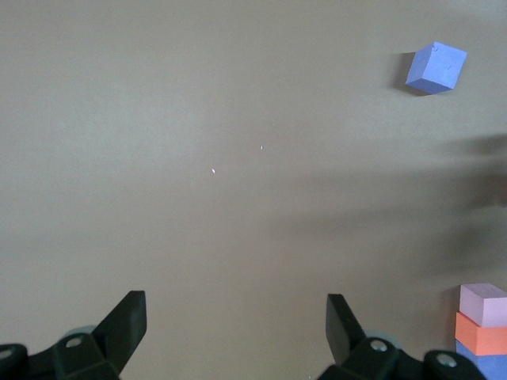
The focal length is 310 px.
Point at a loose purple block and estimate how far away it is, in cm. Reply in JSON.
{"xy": [435, 67], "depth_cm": 51.0}
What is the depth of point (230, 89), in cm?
56.2
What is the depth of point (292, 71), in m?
0.561
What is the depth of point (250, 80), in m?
0.561
